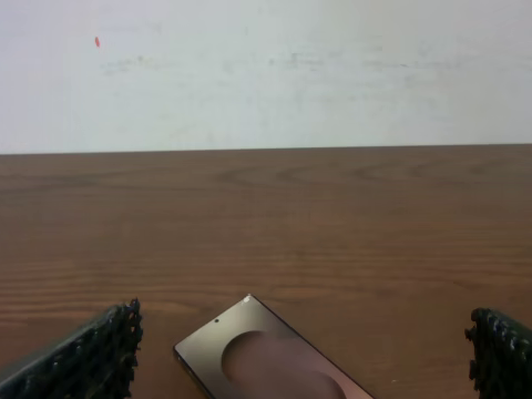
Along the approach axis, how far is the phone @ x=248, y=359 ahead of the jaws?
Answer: Looks like 4.5 inches.
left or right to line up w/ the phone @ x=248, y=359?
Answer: For the phone @ x=248, y=359, it's left.
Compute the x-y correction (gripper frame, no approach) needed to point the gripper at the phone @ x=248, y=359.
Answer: You'd move 1.9 inches left and 5.9 inches down.
